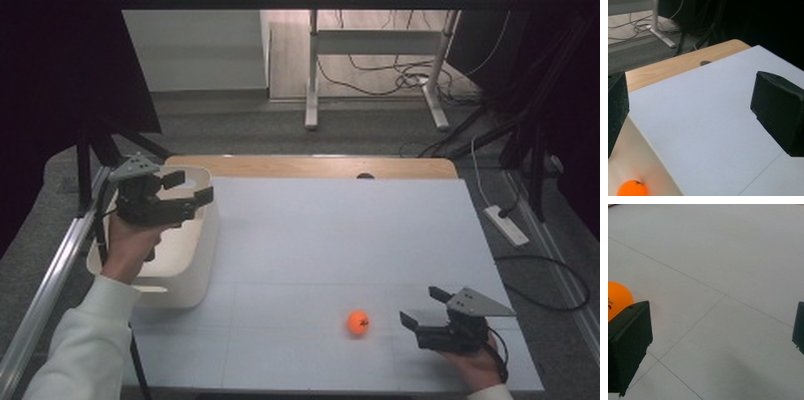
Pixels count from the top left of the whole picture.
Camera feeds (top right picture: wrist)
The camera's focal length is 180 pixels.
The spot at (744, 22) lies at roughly 158cm from the camera.
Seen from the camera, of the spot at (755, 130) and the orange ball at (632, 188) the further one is the spot at (755, 130).
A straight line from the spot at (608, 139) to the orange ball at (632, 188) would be 20cm long.
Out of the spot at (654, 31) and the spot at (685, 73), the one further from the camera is the spot at (654, 31).
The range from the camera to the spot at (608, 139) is 8cm.
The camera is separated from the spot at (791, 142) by 9cm.
